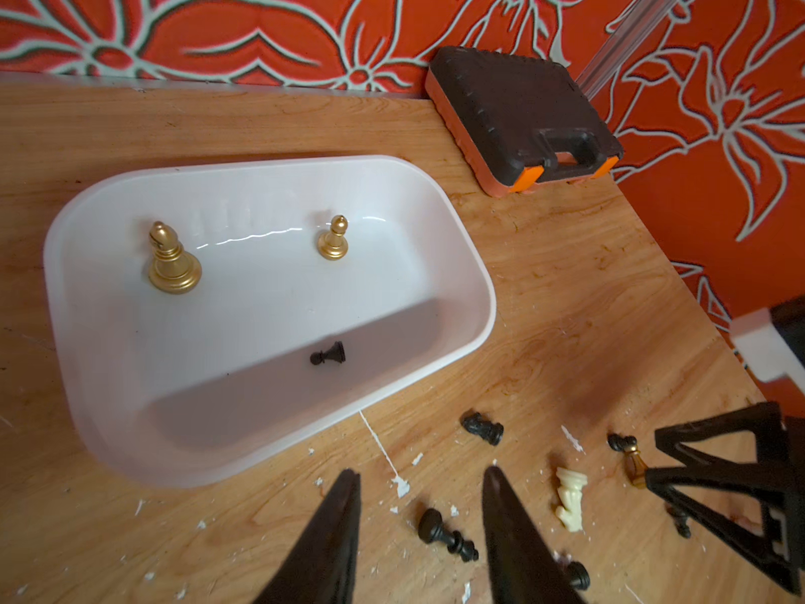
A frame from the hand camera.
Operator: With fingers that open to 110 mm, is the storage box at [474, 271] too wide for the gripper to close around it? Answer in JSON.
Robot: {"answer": true}
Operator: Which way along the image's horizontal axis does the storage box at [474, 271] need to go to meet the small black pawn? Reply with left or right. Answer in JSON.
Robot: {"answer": "left"}
